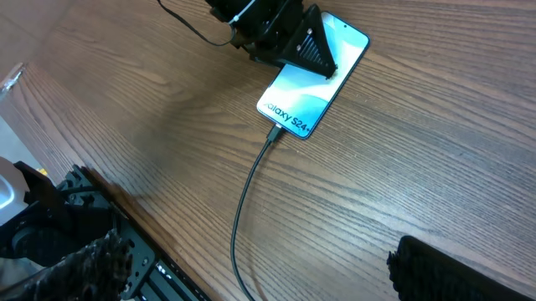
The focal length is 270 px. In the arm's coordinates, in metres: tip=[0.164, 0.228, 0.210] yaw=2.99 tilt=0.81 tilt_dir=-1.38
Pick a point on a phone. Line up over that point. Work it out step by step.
Phone: pixel (300, 94)
Going straight down, the gripper lands at: (335, 243)
Offset right in the picture ≈ -0.029 m
Offset up in the picture ≈ 0.178 m
Picture right, in the arm's axes = (cos(yaw), sin(yaw)) = (cos(2.99), sin(2.99)) = (-0.989, 0.151)
Picture up, in the arm's axes = (-sin(yaw), cos(yaw)) = (-0.151, -0.989)
Move = offset right × picture right + offset up × picture up = -0.029 × (-0.989, 0.151) + 0.178 × (-0.151, -0.989) = (0.002, -0.180) m
New position = tip + move = (0.164, 0.228) + (0.002, -0.180) = (0.166, 0.048) m
Length of the move = √(0.002² + (-0.180)²) = 0.180 m
Lined up before the move (within 0.02 m)? 0.180 ≥ 0.02, so no
